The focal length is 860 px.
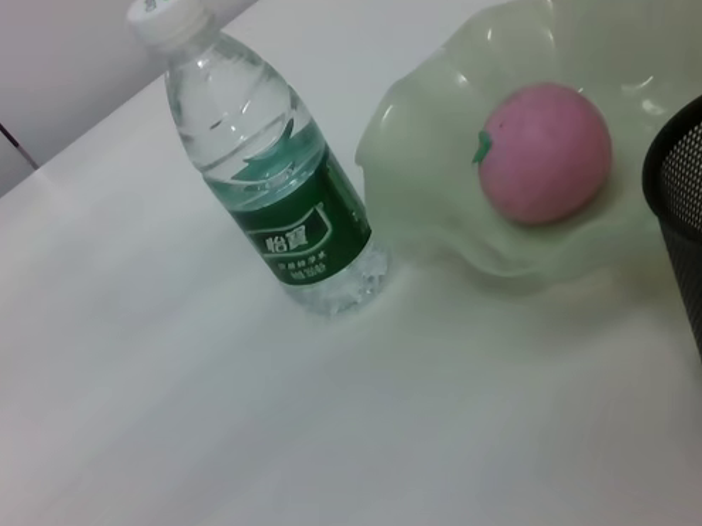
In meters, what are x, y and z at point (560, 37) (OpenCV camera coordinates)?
(0.116, -0.124, 0.477)

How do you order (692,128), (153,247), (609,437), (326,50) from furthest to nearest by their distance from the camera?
(326,50) → (153,247) → (609,437) → (692,128)

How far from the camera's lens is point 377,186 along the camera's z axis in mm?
418

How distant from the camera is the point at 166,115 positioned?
2.378 ft

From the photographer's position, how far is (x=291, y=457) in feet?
1.288

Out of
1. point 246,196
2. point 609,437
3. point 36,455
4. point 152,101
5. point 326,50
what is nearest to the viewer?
point 609,437

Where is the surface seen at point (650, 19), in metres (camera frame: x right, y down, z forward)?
(0.154, -0.125, 0.446)

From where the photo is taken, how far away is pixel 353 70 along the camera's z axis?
0.633 m

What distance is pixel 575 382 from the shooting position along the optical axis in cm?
35.1

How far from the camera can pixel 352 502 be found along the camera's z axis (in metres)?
0.360

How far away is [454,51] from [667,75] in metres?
0.113

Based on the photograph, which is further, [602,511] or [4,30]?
[4,30]

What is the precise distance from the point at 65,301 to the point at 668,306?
397mm

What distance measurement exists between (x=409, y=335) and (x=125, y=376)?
0.179 m

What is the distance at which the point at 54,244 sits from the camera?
0.651 m

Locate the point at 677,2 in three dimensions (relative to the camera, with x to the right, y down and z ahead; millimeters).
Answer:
(162, -130, 431)

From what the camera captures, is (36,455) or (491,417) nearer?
(491,417)

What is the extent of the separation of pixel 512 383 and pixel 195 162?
0.173m

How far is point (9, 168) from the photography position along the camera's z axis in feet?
2.636

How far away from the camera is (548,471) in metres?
0.328

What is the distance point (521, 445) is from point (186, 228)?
1.030ft

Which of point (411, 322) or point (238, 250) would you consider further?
point (238, 250)

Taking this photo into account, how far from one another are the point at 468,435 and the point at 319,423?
7.7cm
